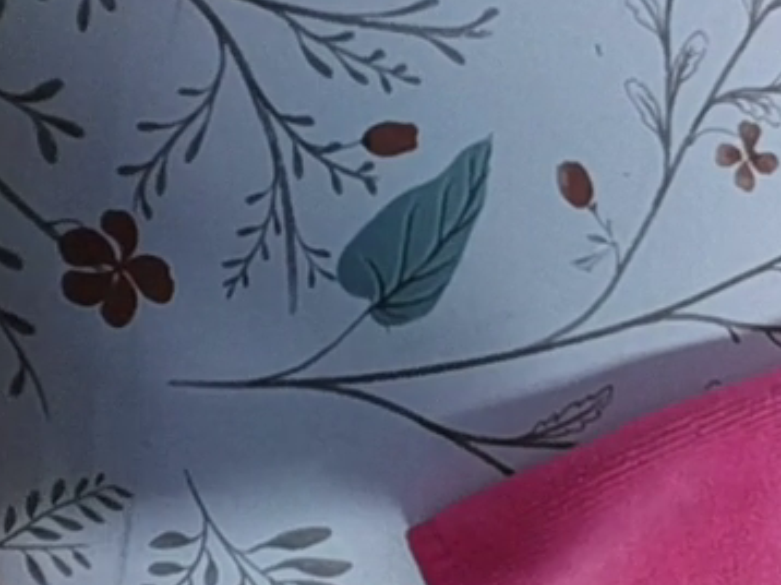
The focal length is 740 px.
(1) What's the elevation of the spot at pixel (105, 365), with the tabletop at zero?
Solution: ~0.0 cm.
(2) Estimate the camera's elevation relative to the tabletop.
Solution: ~11.7 cm.
